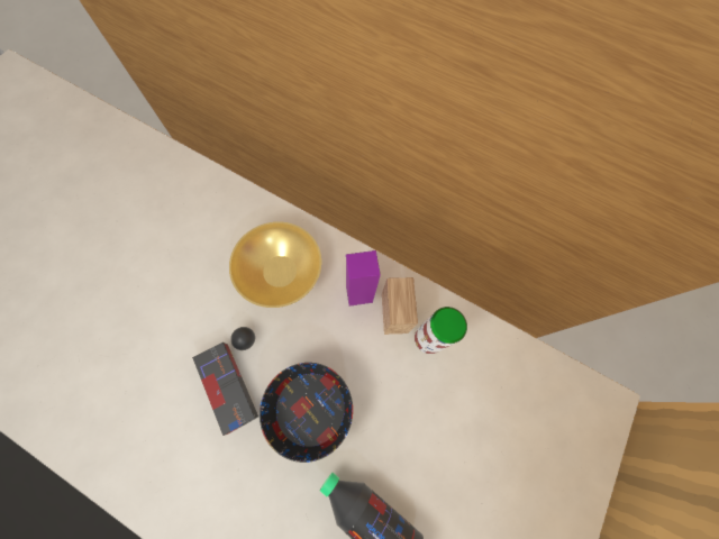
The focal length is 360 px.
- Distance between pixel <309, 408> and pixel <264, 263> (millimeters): 267
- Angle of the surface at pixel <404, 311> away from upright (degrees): 90
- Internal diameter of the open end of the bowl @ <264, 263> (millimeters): 152
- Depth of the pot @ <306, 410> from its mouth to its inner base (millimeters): 61
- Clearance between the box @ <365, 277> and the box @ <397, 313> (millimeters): 17
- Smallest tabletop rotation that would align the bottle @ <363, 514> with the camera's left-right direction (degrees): 38
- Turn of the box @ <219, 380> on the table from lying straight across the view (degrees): 61
